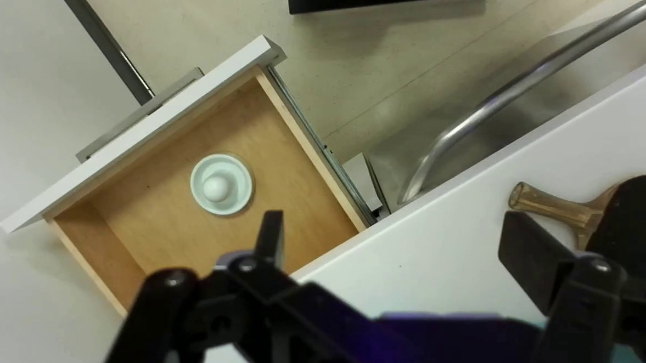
How far does the camera sit from point column 188, row 333 in centimetres? Return JSON.
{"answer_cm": 10.5}

Give a pixel on a white counter, and its distance along the optical axis in centimetres. Return JSON.
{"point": [428, 261], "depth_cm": 50.1}

Any open wooden drawer in view? Return JSON.
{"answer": true}

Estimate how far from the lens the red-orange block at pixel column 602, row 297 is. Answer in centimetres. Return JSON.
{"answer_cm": null}

